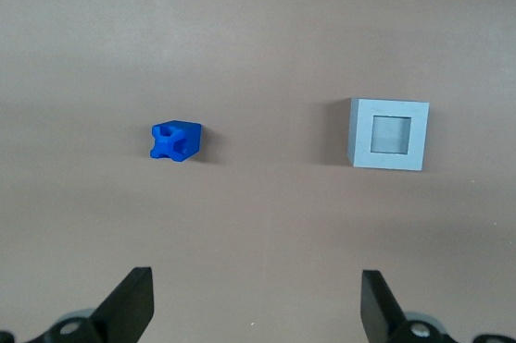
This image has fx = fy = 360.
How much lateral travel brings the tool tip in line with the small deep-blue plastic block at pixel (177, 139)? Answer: Should be 0.136m to the left.
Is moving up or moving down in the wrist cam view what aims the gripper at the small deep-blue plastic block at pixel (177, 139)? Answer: Up, toward the small deep-blue plastic block at pixel (177, 139).
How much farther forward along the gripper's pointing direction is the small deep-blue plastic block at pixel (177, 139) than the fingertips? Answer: About 0.323m.
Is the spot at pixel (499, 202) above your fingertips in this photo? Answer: Yes.
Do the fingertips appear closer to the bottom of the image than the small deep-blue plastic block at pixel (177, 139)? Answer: Yes.
